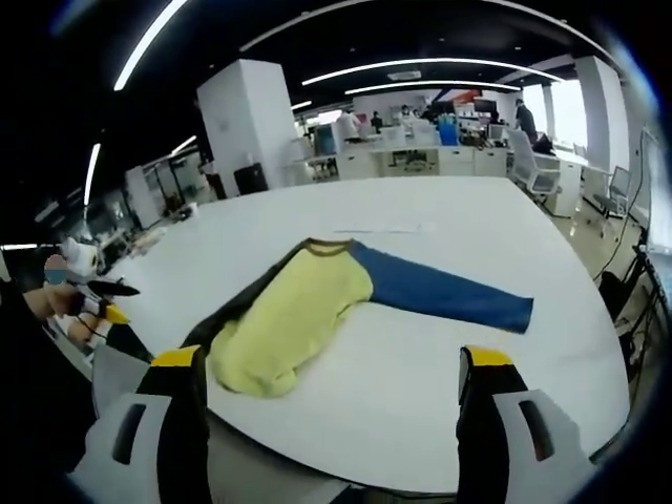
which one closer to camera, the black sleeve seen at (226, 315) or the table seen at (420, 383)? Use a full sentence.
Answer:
Of the black sleeve seen at (226, 315) and the table seen at (420, 383), nearest the camera position is the table.
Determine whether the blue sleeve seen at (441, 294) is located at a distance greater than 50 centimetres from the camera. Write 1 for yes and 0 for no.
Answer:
0
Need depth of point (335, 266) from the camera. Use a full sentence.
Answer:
The camera sees point (335, 266) at a depth of 51.4 centimetres.
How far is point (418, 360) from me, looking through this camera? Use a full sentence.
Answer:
Point (418, 360) sits 27.4 centimetres from the camera.
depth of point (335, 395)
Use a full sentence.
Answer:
Measured from the camera, point (335, 395) is 25.8 centimetres away.
